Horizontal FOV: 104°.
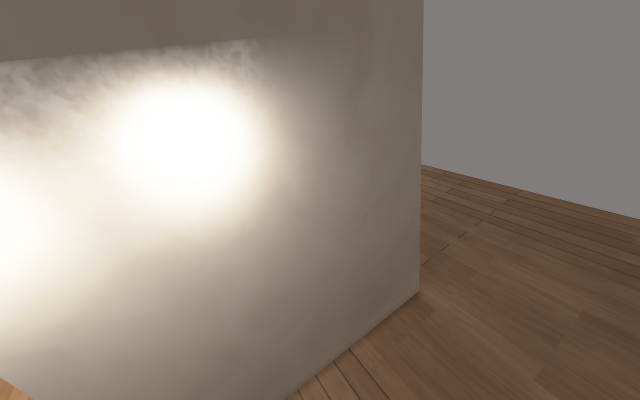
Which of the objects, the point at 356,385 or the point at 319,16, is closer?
the point at 319,16

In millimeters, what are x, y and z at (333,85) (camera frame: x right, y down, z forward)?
(52, -440, 969)

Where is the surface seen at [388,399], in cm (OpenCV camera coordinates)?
(37.3, 108.7, 137.3)

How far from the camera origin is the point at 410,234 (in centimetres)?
160.4

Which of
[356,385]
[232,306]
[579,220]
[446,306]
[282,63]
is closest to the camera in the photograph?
[282,63]

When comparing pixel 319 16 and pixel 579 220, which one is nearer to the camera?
pixel 319 16

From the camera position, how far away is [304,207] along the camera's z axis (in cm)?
108.4

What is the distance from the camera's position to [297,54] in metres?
0.86

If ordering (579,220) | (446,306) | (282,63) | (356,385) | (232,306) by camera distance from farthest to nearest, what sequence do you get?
(579,220) → (446,306) → (356,385) → (232,306) → (282,63)

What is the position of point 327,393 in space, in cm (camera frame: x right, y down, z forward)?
(4.3, 111.3, 144.9)

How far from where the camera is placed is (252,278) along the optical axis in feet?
3.48

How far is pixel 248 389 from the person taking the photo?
126.7cm

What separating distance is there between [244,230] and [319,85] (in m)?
0.61

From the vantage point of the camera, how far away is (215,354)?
3.560 feet

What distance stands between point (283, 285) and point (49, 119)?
3.095ft

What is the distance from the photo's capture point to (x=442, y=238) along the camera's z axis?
2376 mm

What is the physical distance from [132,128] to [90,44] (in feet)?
0.65

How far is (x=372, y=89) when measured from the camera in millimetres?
1074

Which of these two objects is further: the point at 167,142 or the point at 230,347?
the point at 230,347

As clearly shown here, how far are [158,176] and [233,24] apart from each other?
49.7cm

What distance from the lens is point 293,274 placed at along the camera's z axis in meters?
1.18

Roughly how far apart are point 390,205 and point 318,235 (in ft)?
1.55

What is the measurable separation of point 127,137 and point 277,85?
470 millimetres
